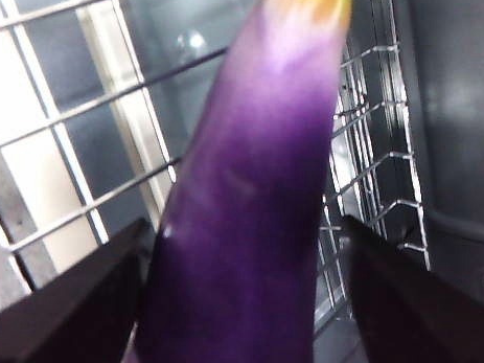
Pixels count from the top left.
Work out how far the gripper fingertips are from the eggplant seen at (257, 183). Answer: 0.9 in
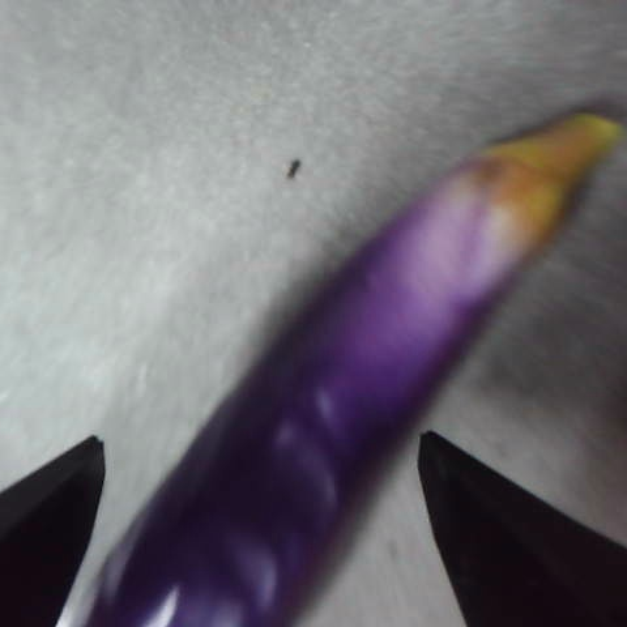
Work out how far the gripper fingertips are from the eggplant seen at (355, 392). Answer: 1.0 in
